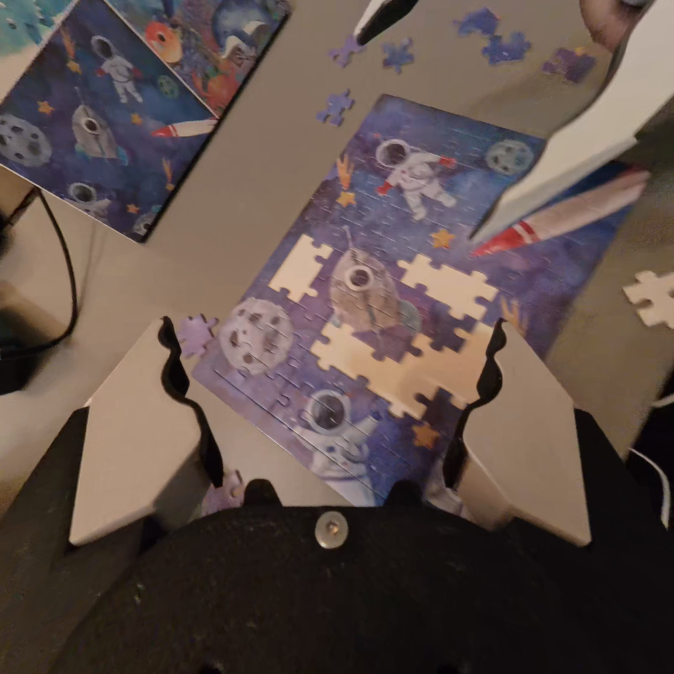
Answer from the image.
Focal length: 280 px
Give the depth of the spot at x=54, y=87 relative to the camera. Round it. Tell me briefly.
Roughly 21 cm.

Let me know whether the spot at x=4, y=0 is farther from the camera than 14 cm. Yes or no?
Yes.

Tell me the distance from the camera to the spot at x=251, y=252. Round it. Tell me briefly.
Roughly 25 cm from the viewpoint.

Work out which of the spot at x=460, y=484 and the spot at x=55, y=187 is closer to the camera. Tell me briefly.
Should be the spot at x=460, y=484.

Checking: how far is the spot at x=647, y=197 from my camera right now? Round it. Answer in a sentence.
Its depth is about 19 cm.

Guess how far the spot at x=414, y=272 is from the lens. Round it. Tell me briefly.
21 cm from the camera.

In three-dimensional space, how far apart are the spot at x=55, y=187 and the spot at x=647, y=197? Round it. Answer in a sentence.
My estimate is 44 cm.

